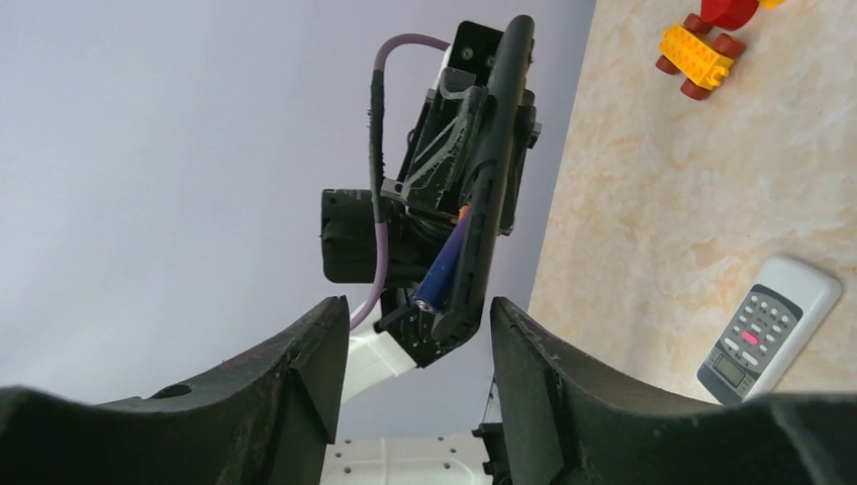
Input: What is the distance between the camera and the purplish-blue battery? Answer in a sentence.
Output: The distance between the lens and the purplish-blue battery is 5.8 in.
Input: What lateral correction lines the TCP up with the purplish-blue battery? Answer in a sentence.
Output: To line the gripper up with the purplish-blue battery, it needs to move 0.3 in right.
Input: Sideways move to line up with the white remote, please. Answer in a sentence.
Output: Taken left-right from the claw, the white remote is located 10.7 in right.
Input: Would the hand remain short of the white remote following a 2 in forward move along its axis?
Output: yep
